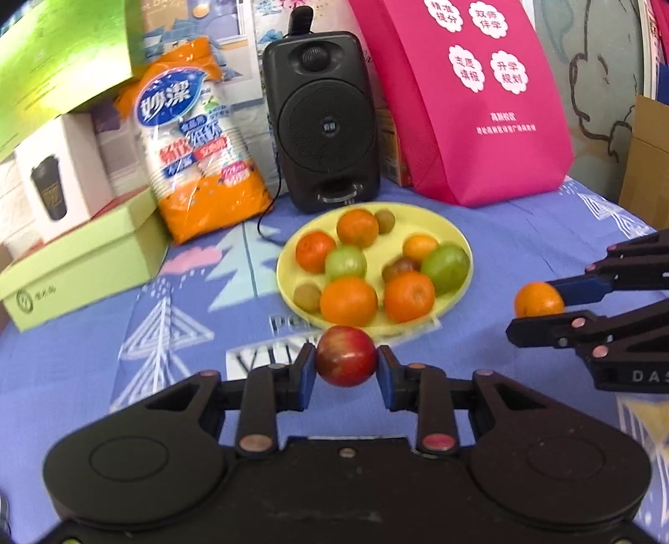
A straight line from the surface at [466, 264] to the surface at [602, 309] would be 146 millimetres long.
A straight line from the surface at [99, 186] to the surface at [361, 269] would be 389 millimetres long.
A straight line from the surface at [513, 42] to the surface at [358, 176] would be 352 millimetres long.
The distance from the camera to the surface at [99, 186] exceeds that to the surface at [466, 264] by 76 millimetres.
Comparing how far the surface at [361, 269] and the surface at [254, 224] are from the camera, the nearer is the surface at [361, 269].
